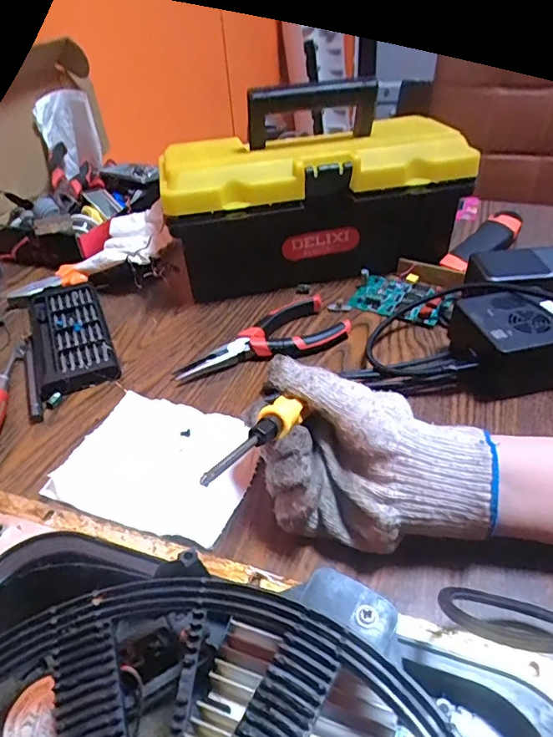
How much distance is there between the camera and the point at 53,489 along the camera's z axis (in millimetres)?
341

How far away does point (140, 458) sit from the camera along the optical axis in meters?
0.365

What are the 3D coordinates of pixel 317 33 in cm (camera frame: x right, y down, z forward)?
(10.4, -85.8, 130.3)

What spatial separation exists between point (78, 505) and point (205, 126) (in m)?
1.126

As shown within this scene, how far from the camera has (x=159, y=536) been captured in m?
0.314

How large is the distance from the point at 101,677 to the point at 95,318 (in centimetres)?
34.7

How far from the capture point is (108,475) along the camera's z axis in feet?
1.155

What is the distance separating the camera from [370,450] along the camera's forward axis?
27.9cm

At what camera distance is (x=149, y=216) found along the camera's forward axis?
556 mm

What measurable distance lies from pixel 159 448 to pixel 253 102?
0.312m

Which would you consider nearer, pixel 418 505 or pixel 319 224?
pixel 418 505

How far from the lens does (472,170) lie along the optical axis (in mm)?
476

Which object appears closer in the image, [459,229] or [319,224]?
[319,224]

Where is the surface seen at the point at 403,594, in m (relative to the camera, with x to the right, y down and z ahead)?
(0.071, 0.125, 0.283)

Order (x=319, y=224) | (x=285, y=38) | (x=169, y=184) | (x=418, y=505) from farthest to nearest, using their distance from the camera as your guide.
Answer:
(x=285, y=38)
(x=319, y=224)
(x=169, y=184)
(x=418, y=505)

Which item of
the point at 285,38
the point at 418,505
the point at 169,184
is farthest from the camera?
the point at 285,38

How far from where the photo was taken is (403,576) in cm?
29.1

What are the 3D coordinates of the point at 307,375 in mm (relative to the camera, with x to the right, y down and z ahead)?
(19, 4, 310)

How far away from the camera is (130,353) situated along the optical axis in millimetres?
457

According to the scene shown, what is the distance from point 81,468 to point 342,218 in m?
0.322

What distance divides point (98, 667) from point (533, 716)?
0.181 metres

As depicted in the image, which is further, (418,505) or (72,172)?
(72,172)

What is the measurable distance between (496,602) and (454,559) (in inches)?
1.61
